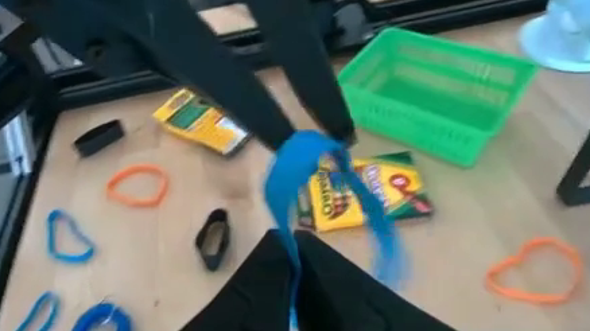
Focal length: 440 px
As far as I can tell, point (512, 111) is 18.1 in from the camera.
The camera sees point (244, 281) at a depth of 3.0 in.
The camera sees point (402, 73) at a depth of 19.6 in.
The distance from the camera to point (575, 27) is 19.3 in.
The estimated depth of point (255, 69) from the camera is 21.7 in.
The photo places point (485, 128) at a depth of 17.4 in.
